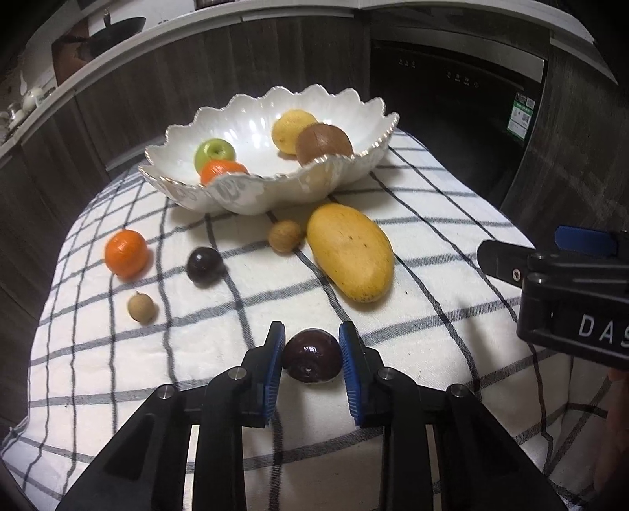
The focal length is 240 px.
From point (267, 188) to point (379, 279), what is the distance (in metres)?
0.094

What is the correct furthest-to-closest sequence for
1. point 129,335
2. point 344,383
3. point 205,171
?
1. point 205,171
2. point 129,335
3. point 344,383

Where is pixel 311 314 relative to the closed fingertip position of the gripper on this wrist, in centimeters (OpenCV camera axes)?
(0.0, -0.4, 2.6)

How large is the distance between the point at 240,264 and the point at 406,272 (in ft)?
0.423

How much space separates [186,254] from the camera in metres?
0.198

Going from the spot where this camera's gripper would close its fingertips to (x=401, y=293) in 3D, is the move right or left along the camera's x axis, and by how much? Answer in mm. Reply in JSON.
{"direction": "right", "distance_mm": 63}

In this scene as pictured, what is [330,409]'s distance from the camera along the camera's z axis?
4.61 inches

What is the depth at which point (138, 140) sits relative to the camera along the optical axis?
1.904 feet

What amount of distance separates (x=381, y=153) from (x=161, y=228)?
23.4cm

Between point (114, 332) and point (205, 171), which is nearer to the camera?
point (114, 332)

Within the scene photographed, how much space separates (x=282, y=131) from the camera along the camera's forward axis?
0.237 metres

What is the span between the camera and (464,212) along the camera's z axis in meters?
0.209

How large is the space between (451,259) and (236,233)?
18.8cm

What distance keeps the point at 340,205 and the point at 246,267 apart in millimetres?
86

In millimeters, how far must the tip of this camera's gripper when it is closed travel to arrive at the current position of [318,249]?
54

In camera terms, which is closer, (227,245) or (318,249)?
(318,249)

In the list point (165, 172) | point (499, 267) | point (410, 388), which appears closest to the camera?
point (410, 388)

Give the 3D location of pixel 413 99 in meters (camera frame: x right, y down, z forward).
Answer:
(0.282, -0.466, 0.504)

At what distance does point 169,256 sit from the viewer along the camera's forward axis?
198 mm

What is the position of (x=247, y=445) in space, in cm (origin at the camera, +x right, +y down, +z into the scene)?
(-3.6, 9.9, 10.5)

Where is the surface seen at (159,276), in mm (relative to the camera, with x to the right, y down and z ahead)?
(-135, 7, 185)

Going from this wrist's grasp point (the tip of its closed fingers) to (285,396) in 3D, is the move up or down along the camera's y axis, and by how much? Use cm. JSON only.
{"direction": "down", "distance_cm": 3.8}

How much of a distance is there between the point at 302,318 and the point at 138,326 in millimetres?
134

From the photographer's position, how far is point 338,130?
211 millimetres

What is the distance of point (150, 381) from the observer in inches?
4.97

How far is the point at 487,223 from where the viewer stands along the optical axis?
19.9cm

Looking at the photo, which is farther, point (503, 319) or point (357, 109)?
point (357, 109)
